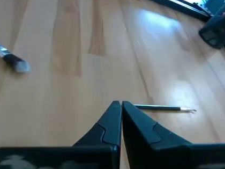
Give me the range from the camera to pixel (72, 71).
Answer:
22.7 centimetres.
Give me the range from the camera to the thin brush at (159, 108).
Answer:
25.3 centimetres.
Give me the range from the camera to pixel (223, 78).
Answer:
39.9 centimetres.
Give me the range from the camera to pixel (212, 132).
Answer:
27.3 centimetres.
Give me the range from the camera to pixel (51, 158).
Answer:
3.4 centimetres.
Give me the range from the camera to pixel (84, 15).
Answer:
31.5 centimetres.
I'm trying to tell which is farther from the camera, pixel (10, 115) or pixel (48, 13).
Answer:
Pixel (48, 13).
